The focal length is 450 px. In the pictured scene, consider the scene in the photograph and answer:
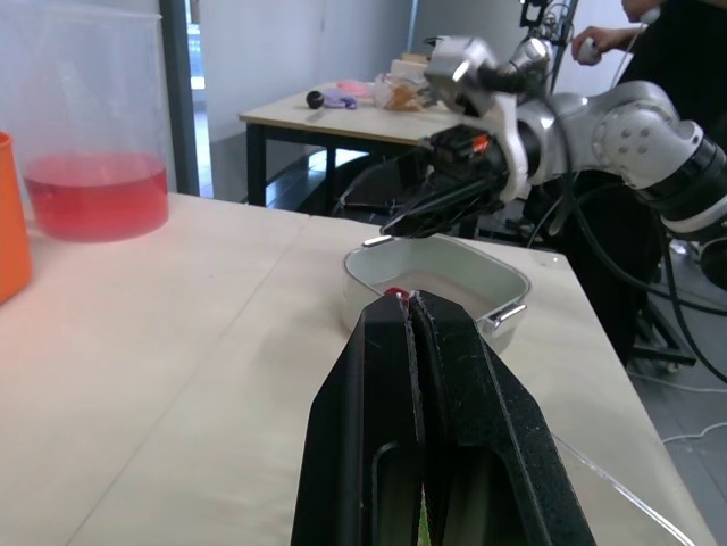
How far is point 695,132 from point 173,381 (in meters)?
0.43

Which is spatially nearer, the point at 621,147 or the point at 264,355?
the point at 621,147

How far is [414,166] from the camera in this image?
1.141ft

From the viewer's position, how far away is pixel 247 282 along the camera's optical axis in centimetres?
51.1

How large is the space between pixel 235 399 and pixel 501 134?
0.28 meters

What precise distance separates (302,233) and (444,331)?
1.918ft

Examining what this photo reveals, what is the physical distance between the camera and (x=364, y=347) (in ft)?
0.23

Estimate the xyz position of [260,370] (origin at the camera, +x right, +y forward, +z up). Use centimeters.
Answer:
(-9.1, 38.8, -8.6)

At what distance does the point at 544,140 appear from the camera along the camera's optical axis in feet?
1.06

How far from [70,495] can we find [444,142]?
334mm

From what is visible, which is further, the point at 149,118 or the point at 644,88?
the point at 149,118

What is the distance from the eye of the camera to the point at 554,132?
0.32 meters

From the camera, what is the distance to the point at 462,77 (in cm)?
29.6

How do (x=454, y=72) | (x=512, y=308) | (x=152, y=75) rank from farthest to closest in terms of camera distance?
(x=152, y=75) > (x=512, y=308) > (x=454, y=72)

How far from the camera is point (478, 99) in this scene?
1.001 ft

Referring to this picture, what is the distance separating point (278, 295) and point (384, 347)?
43.6cm

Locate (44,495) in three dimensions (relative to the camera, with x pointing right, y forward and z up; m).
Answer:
(-0.196, 0.270, -0.137)

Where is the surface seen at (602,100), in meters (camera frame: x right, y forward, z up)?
(0.169, 0.316, 0.121)

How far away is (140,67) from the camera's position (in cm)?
52.9

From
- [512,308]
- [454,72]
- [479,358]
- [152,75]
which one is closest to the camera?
[479,358]

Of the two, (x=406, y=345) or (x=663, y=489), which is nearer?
(x=406, y=345)

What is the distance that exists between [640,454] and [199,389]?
35.8 centimetres

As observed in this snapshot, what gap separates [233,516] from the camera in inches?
10.62
